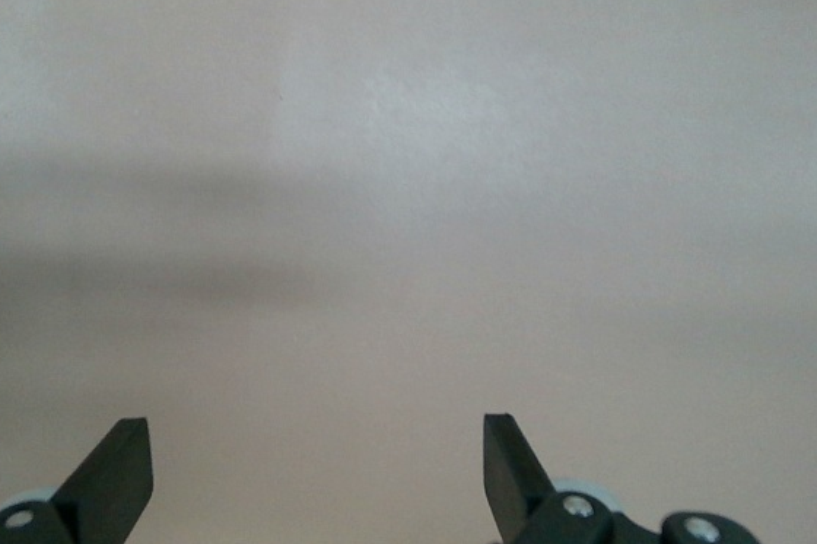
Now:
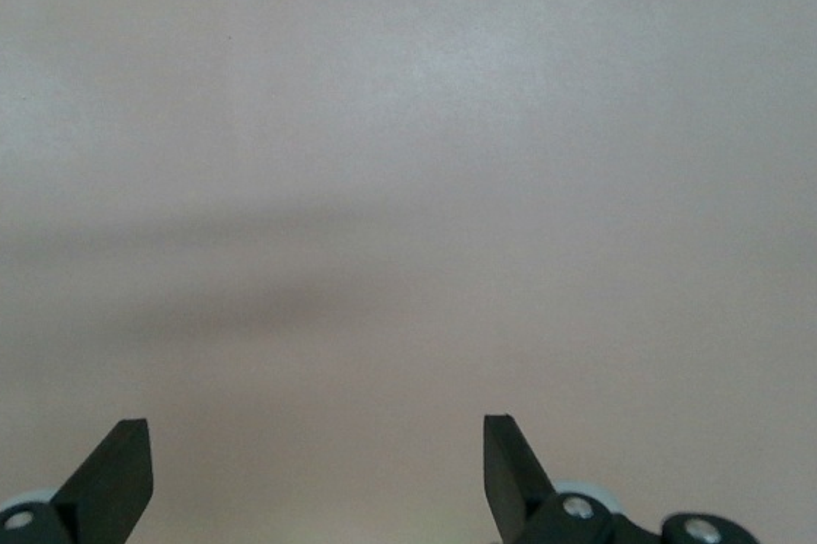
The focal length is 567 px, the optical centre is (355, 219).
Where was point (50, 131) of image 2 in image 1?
[24, 165]
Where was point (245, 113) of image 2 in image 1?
[274, 191]
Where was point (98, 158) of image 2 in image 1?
[79, 209]
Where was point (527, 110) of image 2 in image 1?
[596, 250]
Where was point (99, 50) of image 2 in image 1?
[109, 80]
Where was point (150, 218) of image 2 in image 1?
[131, 292]
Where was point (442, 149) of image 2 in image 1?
[494, 276]
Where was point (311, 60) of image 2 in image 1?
[366, 146]
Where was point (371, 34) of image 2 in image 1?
[441, 131]
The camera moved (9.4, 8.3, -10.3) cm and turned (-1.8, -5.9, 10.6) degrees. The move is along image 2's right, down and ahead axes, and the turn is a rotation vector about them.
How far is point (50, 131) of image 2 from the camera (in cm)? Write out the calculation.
Match in image 1: (24, 165)
Lens distortion: small
With the camera's turn undone = (24, 165) rotated by (1.8, 5.9, -10.6) degrees = (92, 204)
Disparity in y = 204 − 131 = 73 px
Pixels from centre = 204 − 219 = -15 px
Depth = (focal length × move down − pixels from centre × move ahead) ÷ disparity = (567 × 8.3 − (-15) × (-10.3)) ÷ 73 = (4706.1 − 154.5) ÷ 73 = 4551.6 ÷ 73 = 62.4 cm
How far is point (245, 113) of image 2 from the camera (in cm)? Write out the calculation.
Match in image 1: (274, 191)
Lens distortion: small
With the camera's turn undone = (274, 191) rotated by (1.8, 5.9, -10.6) degrees = (327, 183)
Disparity in x = 327 − 245 = 82 px
Pixels from centre = 327 − 355 = -28 px
Depth = (focal length × move right − pixels from centre × move ahead) ÷ disparity = (567 × 9.4 − (-28) × (-10.3)) ÷ 82 = (5329.8 − 288.4) ÷ 82 = 5041.4 ÷ 82 = 61.5 cm
